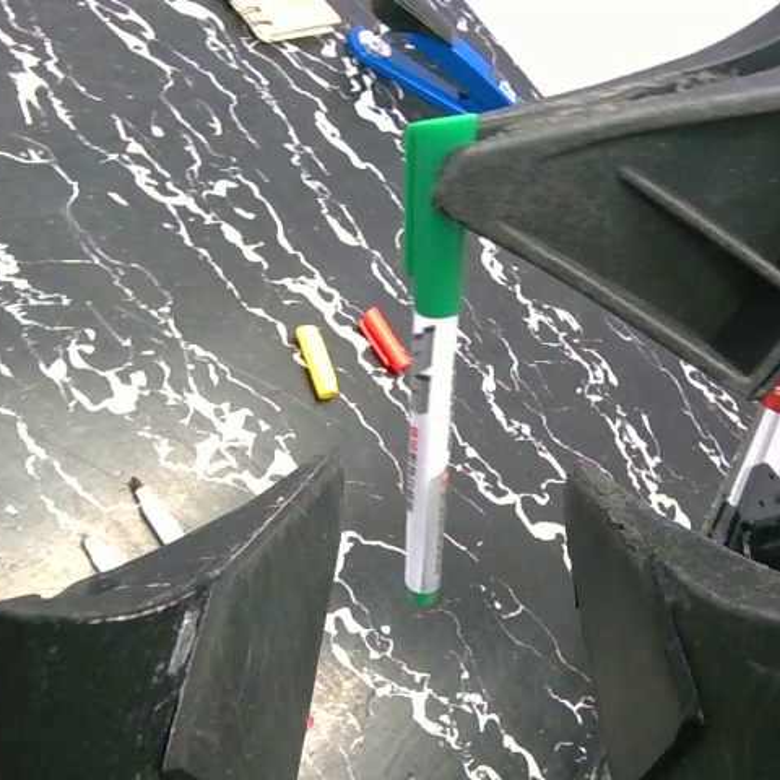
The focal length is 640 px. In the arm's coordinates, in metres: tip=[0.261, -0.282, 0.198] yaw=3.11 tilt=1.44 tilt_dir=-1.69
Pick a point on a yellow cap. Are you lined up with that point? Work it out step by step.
Yellow cap: at (319, 361)
Where the gripper would land, going straight down: (408, 501)
Gap right in the image ≈ 0.023 m (measured parallel to the ground, though from here the point appears left of the landing spot)
Gap up in the image ≈ 0.139 m
Image right, in the arm's axes = (cos(yaw), sin(yaw)) = (cos(3.11), sin(3.11)) = (-1.000, 0.032)
Image up, in the arm's axes = (-sin(yaw), cos(yaw)) = (-0.032, -1.000)
Move = gap right × image right + gap up × image up = 0.023 × (-1.000, 0.032) + 0.139 × (-0.032, -1.000) = (-0.027, -0.138) m
Target = tip + move = (0.261, -0.282) + (-0.027, -0.138) = (0.234, -0.420) m
Length of the move = √((-0.027)² + (-0.138)²) = 0.141 m
Lined up (within 0.02 m)? 0.141 ≥ 0.02, so no
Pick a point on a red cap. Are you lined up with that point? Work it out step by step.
Red cap: at (384, 338)
Where the gripper would land, going straight down: (408, 501)
Gap right in the image ≈ 0.061 m (measured parallel to the ground, though from here the point appears left of the landing spot)
Gap up in the image ≈ 0.170 m
Image right, in the arm's axes = (cos(yaw), sin(yaw)) = (cos(3.11), sin(3.11)) = (-1.000, 0.032)
Image up, in the arm's axes = (-sin(yaw), cos(yaw)) = (-0.032, -1.000)
Move = gap right × image right + gap up × image up = 0.061 × (-1.000, 0.032) + 0.170 × (-0.032, -1.000) = (-0.066, -0.168) m
Target = tip + move = (0.261, -0.282) + (-0.066, -0.168) = (0.195, -0.450) m
Length of the move = √((-0.066)² + (-0.168)²) = 0.180 m
Lined up (within 0.02 m)? 0.180 ≥ 0.02, so no
